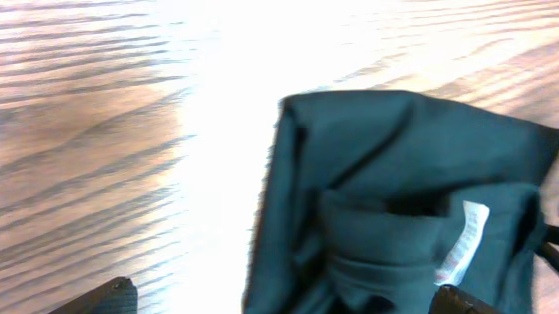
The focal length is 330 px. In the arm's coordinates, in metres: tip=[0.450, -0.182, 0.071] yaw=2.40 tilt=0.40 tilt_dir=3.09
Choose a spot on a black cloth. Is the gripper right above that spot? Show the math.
Black cloth: at (388, 155)
Spot straight below the gripper: (237, 216)
Error right in the image ≈ 0.083 m
Error up in the image ≈ 0.030 m
Image right, in the arm's axes = (cos(yaw), sin(yaw)) = (cos(2.40), sin(2.40)) = (-0.737, 0.675)
Image up, in the arm's axes = (-sin(yaw), cos(yaw)) = (-0.675, -0.737)
Move = error right · image right + error up · image up = 0.083 · (-0.737, 0.675) + 0.030 · (-0.675, -0.737) = (-0.081, 0.034) m
Goal = tip + move = (0.450, -0.182) + (-0.081, 0.034) = (0.369, -0.148) m
Distance to move = √((-0.081)² + 0.034²) = 0.088 m
Lined up (within 0.02 m)? 0.088 ≥ 0.02, so no
